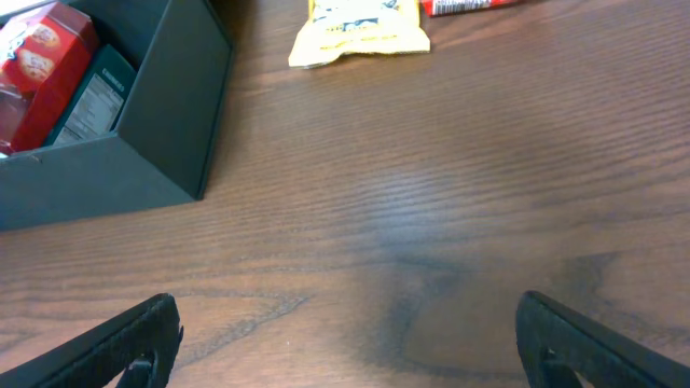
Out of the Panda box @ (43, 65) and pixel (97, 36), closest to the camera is the Panda box @ (43, 65).
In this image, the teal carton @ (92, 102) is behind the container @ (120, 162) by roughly 9.4 centimeters.
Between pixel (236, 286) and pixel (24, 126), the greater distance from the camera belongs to pixel (24, 126).
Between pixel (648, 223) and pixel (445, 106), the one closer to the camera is pixel (648, 223).
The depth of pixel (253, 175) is 25.4 centimeters.
